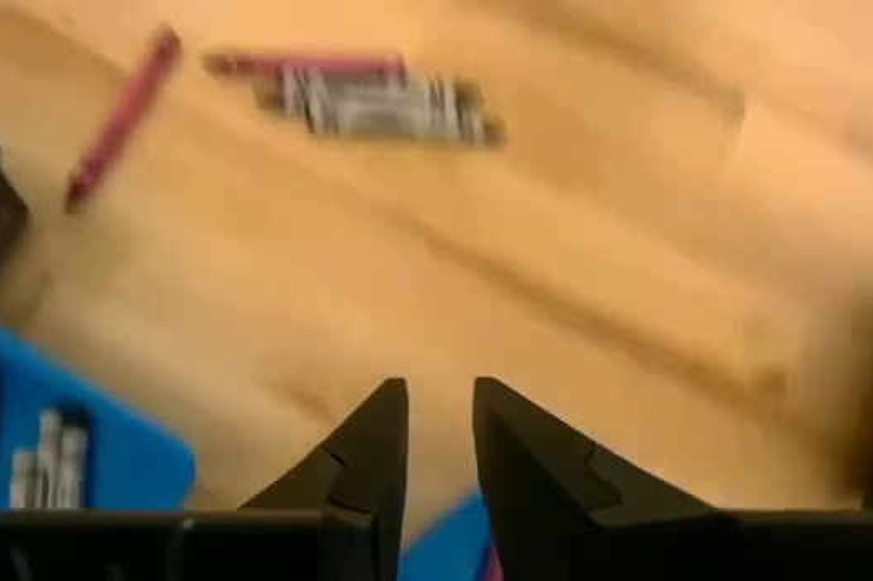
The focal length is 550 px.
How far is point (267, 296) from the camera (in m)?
0.226
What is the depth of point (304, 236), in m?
0.233
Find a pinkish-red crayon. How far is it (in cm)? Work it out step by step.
Pixel: (142, 85)
Opposite edges: (65, 210), (175, 34)
Size in pixels = √((175 - 65)² + (210 - 34)²) = 208 px
Physical size ≈ 9.2 cm
Depth = focal length · physical size / size in pixels = 550 · 9.2 / 208 = 24.3 cm
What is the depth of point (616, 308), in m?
0.236
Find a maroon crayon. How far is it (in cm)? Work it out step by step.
Pixel: (232, 64)
Opposite edges: (204, 63), (403, 63)
Size in pixels = 403 - 204 = 199 px
Physical size ≈ 9.1 cm
Depth = focal length · physical size / size in pixels = 550 · 9.1 / 199 = 25.2 cm
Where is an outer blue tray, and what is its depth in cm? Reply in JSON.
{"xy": [139, 473], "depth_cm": 20.6}
